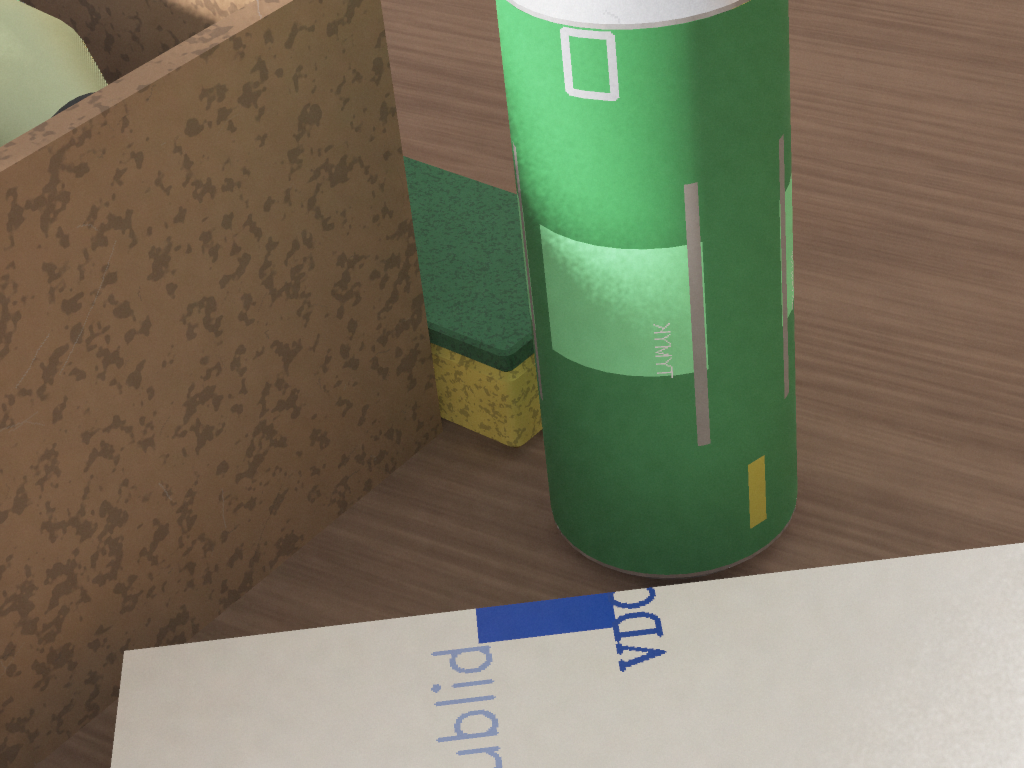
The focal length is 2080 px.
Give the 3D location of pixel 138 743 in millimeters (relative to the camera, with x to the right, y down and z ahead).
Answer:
(-68, 65, 377)

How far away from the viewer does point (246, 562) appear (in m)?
0.440

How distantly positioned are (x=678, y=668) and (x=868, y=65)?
27.9 cm

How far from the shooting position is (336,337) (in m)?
0.440

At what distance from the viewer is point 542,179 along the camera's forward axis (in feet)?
1.257

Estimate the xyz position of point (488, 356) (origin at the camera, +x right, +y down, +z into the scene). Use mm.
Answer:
(-5, -6, 460)

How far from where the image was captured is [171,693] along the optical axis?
387 mm

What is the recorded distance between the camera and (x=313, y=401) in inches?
17.35

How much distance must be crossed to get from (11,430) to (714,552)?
0.143m

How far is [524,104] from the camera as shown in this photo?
0.377 meters

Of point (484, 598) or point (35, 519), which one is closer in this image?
point (35, 519)

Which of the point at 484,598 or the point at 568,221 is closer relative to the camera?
the point at 568,221

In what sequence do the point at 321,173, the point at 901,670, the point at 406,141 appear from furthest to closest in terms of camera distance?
the point at 406,141 → the point at 321,173 → the point at 901,670

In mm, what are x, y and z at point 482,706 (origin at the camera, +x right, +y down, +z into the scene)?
(-5, 58, 376)

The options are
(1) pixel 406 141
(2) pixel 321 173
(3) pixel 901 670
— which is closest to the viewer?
(3) pixel 901 670

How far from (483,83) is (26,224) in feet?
0.904

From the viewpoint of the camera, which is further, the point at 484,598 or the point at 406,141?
the point at 406,141

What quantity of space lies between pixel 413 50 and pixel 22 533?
0.294 meters

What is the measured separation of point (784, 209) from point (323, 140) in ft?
0.309

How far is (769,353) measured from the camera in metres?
0.405

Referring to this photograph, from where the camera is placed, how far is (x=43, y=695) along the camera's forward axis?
40.3 cm

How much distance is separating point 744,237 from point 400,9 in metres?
0.306

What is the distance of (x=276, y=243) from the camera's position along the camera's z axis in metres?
0.416
